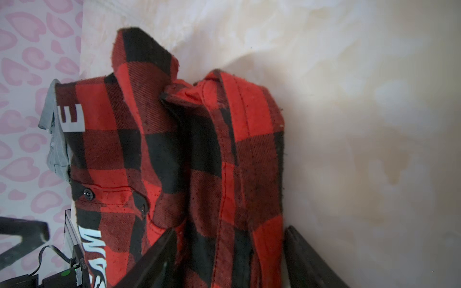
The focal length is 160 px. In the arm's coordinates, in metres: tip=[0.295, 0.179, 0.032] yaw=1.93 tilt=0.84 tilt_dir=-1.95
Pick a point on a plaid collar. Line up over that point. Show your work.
Plaid collar: pixel (144, 50)
Spot straight below the gripper: (231, 233)
Error right in the picture: about -0.035 m
Error up in the picture: about 0.103 m
Picture right, in the arm's axes = (cos(yaw), sin(yaw)) = (cos(1.93), sin(1.93)) = (-0.352, 0.936)
Picture up, in the arm's axes = (-sin(yaw), cos(yaw)) = (-0.936, -0.352)
Move = error right * picture right + error up * picture up = -0.035 * (-0.352, 0.936) + 0.103 * (-0.936, -0.352) = (-0.084, -0.069) m
New position = tip + move = (0.295, 0.179) + (-0.084, -0.069) = (0.211, 0.110) m
Length of the move = sqrt((-0.084)^2 + (-0.069)^2) = 0.109 m
Lined up already (within 0.02 m)? 0.109 >= 0.02, so no
